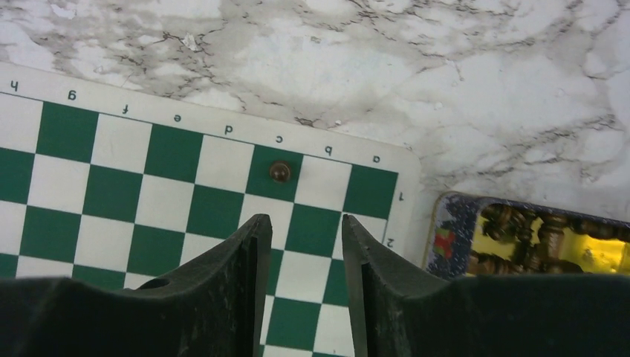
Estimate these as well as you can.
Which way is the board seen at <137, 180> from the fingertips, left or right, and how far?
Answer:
Left: 125 mm
